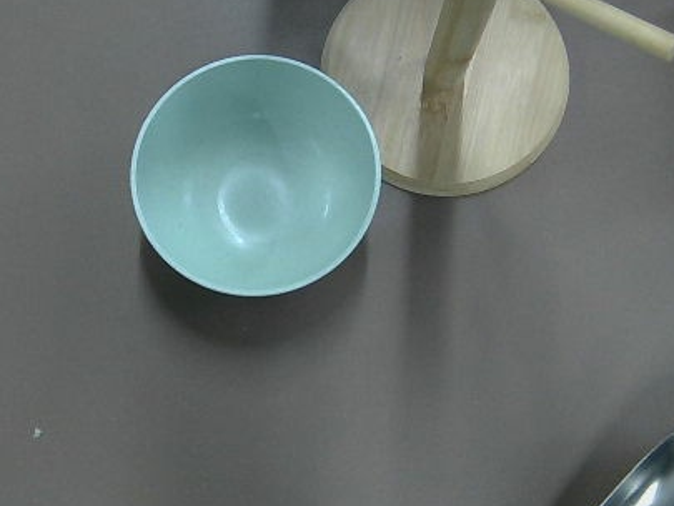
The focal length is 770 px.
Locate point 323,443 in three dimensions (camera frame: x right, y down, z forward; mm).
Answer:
(-8, 109, 439)

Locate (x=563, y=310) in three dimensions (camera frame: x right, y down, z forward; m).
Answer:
(0.132, 0.034, 0.457)

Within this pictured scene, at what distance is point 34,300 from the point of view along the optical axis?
45.1 centimetres

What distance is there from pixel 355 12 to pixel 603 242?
205mm

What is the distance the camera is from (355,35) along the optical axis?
477mm

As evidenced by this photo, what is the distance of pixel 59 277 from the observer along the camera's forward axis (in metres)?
0.46

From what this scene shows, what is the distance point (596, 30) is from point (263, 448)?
327 millimetres

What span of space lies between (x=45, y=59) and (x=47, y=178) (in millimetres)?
79

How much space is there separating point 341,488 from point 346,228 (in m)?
0.15

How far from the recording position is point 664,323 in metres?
0.46

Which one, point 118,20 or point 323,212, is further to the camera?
point 118,20

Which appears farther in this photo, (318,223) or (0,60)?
(0,60)

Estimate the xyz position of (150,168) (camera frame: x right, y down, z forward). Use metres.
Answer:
(-0.103, -0.046, 0.420)

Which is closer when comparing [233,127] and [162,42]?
[233,127]

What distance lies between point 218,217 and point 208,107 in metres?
0.06

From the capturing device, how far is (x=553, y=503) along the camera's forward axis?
0.44m

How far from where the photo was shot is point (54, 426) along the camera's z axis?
43.8 centimetres

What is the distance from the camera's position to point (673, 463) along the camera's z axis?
417 mm

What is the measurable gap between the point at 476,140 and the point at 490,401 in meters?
0.15

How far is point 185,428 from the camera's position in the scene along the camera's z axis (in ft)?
1.44

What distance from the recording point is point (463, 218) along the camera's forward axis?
467 mm
